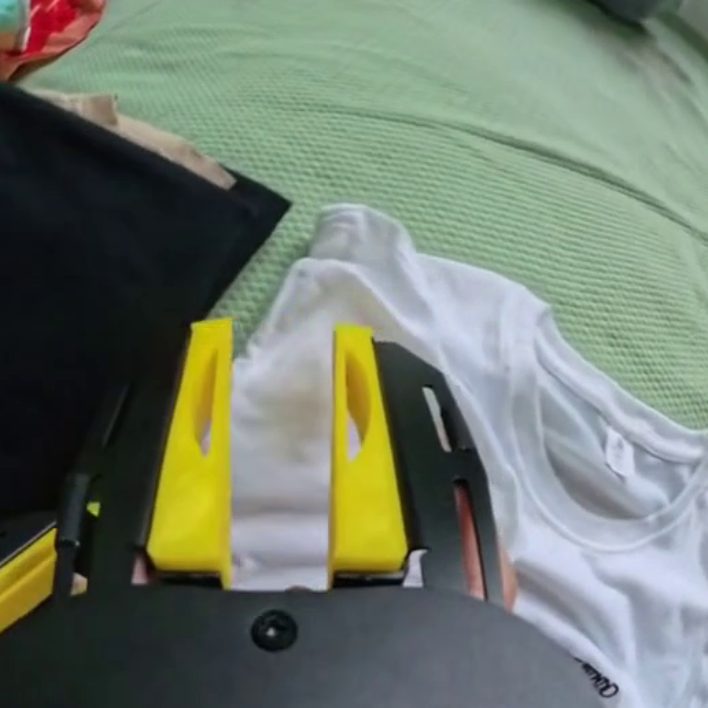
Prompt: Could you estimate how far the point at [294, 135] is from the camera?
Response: 27.0 cm

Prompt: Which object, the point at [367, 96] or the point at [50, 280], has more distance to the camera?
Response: the point at [367, 96]

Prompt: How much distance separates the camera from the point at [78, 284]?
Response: 14.0 cm

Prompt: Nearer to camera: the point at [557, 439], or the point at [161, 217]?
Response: the point at [161, 217]

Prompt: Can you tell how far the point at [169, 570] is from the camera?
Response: 5.6 cm

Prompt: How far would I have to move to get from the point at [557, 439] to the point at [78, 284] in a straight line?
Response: 28.1 cm

